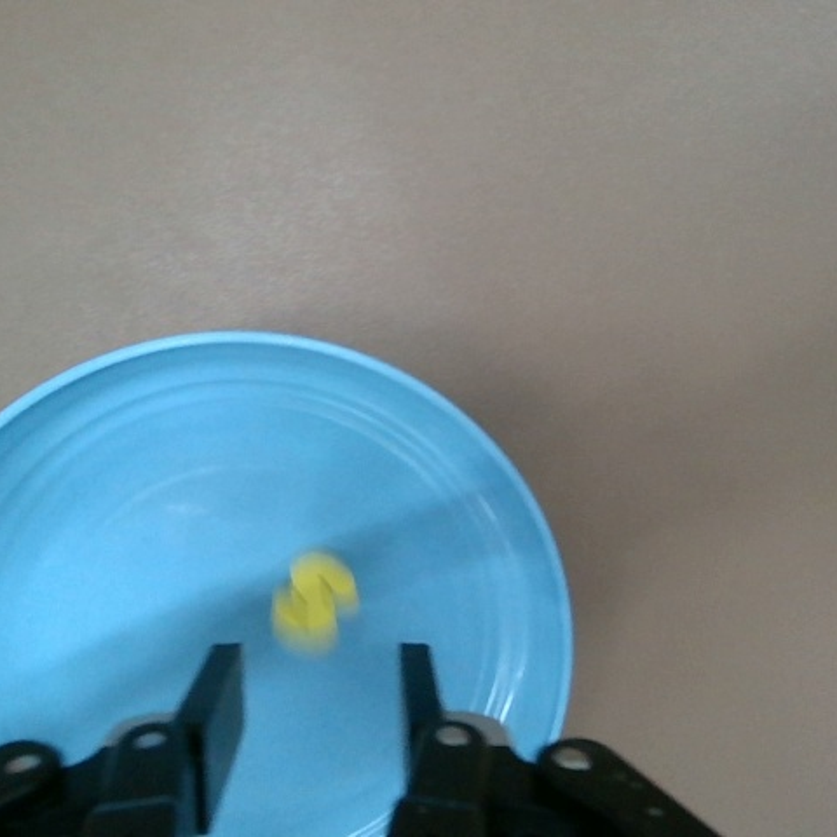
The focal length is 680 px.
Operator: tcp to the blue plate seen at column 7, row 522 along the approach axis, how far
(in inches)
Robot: 1.1
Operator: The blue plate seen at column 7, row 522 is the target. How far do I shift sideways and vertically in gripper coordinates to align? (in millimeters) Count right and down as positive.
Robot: [-90, -33]
